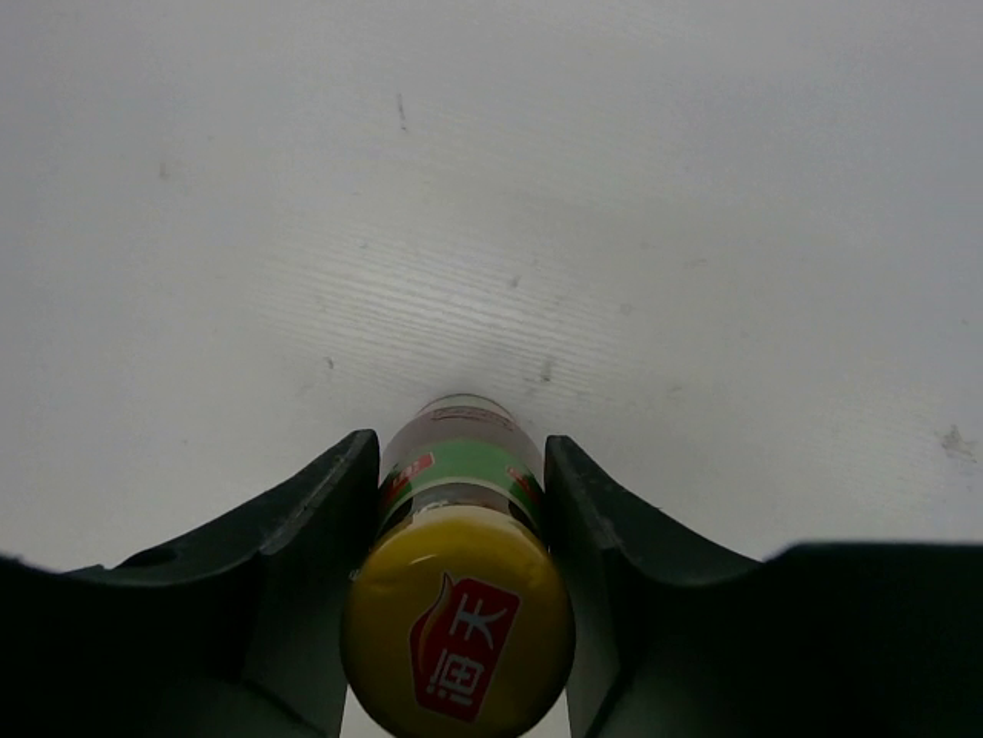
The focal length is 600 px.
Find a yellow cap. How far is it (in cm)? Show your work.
Pixel: (458, 618)
Opposite edges: (343, 621), (572, 621)
Size in the image = 572 - 343 = 229 px
Actual size ≈ 3.6 cm
Depth = focal length · actual size / size in the image = 600 · 3.6 / 229 = 9.4 cm
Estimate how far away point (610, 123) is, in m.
0.267
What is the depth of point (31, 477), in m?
0.260
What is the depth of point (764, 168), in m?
0.270
